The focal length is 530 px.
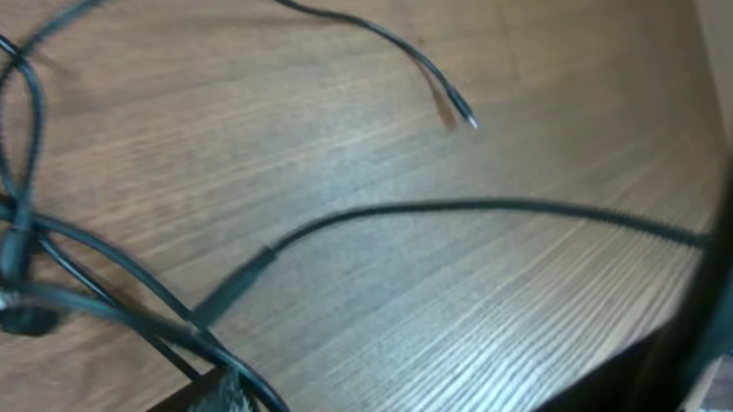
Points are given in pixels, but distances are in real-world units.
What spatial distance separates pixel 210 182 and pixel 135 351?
0.243ft

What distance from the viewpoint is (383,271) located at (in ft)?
0.958

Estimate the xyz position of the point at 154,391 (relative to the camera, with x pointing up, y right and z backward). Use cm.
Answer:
(-7.3, -8.2, -21.6)

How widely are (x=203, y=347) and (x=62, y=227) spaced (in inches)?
2.80

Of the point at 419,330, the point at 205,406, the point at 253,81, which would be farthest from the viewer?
the point at 419,330

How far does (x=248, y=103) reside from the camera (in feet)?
0.835

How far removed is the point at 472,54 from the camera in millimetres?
360

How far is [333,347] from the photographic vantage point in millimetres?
267

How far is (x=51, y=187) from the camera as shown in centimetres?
20.4

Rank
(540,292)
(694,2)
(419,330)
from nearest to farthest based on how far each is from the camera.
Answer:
(419,330) → (540,292) → (694,2)

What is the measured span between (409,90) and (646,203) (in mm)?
328

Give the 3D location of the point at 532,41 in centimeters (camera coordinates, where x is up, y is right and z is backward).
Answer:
(13.2, 13.3, -40.9)

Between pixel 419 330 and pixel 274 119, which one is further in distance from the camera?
pixel 419 330

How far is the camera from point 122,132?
22.0cm

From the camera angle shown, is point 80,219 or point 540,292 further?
point 540,292

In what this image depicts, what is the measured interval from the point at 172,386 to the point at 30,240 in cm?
7.6

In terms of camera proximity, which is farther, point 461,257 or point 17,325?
point 461,257

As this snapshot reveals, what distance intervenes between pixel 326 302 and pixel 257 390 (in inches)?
2.05

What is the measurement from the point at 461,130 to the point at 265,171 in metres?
0.145

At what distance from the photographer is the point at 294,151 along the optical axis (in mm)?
266

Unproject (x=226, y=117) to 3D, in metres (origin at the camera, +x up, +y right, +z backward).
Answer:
(0.040, -0.062, -0.247)

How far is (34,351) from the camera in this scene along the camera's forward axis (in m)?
0.195

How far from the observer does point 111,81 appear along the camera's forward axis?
0.220 metres
